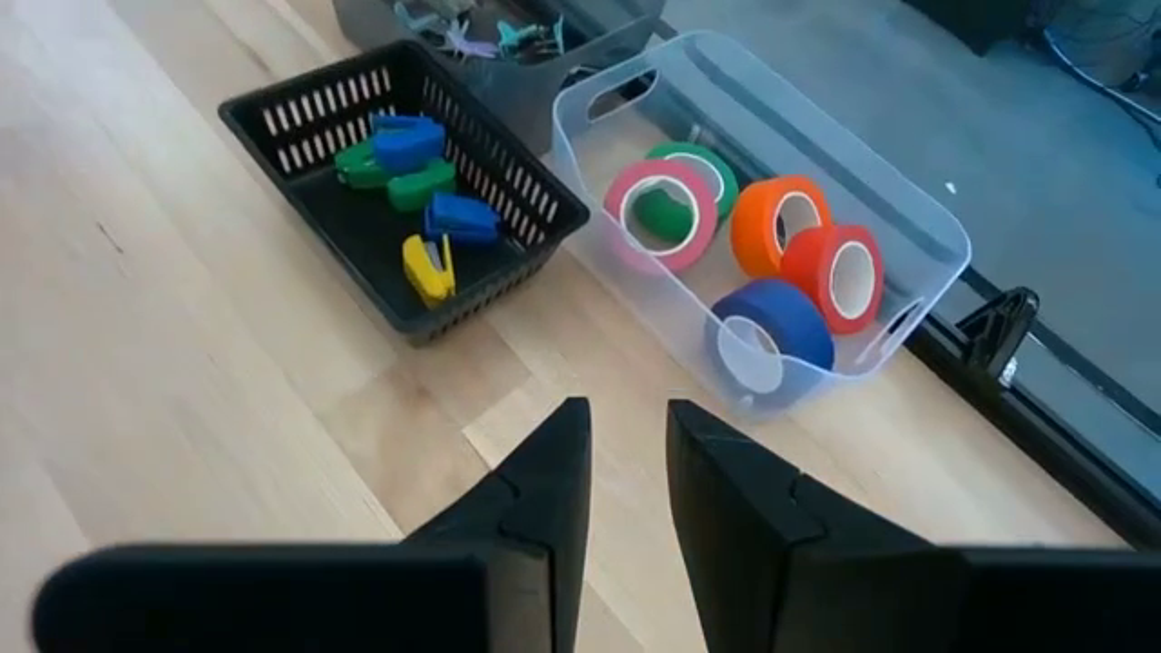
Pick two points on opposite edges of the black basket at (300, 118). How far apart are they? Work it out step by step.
Real span ~ 11.2 cm
Edge pixels: (322, 235), (481, 103)
Span in pixels = sqrt((481 - 322)**2 + (235 - 103)**2) = 207 px
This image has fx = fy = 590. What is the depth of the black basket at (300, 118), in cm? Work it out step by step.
Distance from the camera = focal length * real span / span in pixels = 590 * 11.2 / 207 = 31.9 cm
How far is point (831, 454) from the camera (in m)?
0.315
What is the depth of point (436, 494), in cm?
26.7
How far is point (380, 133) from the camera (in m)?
0.317
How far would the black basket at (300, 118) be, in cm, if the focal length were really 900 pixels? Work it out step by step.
Distance from the camera = focal length * real span / span in pixels = 900 * 11.2 / 207 = 48.7 cm
